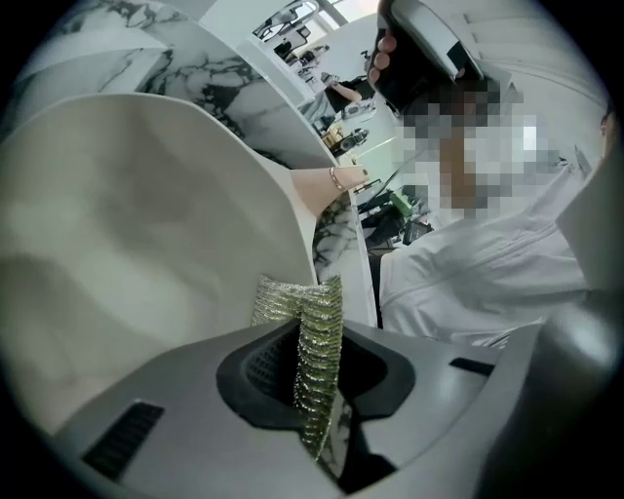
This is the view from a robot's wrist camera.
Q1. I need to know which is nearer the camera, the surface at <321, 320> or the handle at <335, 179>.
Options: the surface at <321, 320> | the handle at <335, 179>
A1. the surface at <321, 320>

